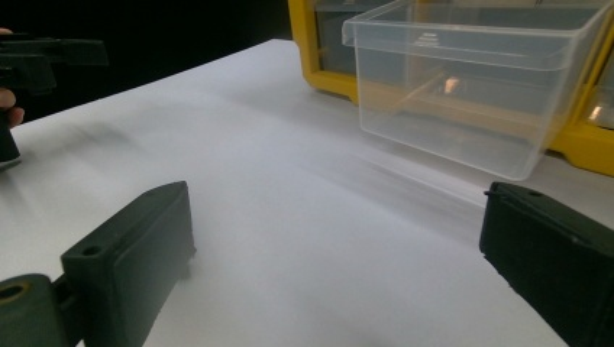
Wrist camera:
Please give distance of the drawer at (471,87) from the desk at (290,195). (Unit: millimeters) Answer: ~131 millimeters.
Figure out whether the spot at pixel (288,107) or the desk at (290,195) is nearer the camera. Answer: The desk at (290,195).
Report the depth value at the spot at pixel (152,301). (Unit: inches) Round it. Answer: ~3 inches.
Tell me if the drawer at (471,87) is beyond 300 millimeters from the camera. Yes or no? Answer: No.
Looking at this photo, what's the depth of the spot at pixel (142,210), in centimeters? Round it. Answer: ~7 centimeters.
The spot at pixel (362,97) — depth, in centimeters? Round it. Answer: ~22 centimeters.
